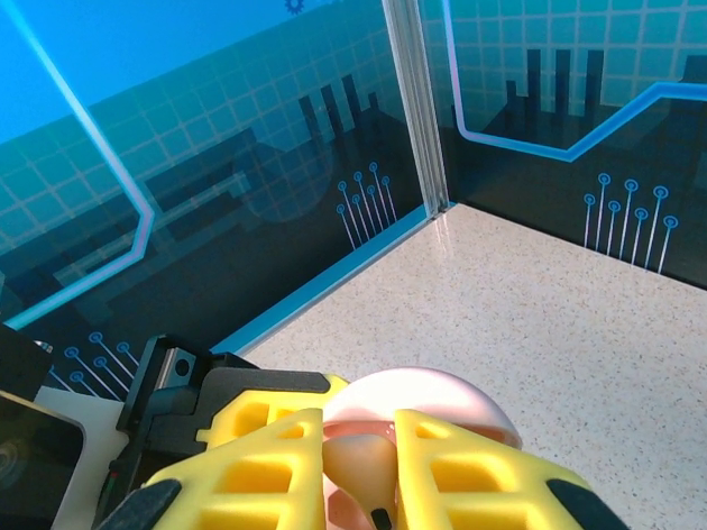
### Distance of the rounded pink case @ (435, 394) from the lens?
Roughly 9.5 cm.

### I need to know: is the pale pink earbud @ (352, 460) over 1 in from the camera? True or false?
true

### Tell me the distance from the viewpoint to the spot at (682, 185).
53.3 cm.

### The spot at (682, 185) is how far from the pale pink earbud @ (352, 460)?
Estimated: 61.8 cm.

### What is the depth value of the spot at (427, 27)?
That's 72.0 cm.

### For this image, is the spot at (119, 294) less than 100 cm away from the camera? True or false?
true

